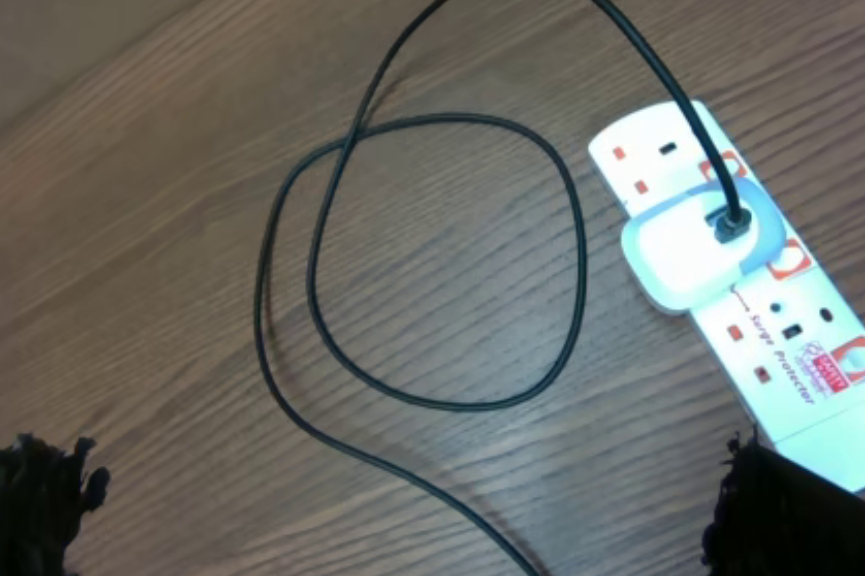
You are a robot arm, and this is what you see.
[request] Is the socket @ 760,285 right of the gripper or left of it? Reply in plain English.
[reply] The answer is right.
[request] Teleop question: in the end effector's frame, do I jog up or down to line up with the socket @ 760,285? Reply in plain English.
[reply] It's down.
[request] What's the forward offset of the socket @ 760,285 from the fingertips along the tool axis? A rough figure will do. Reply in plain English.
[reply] 0.21 m in the pointing direction.
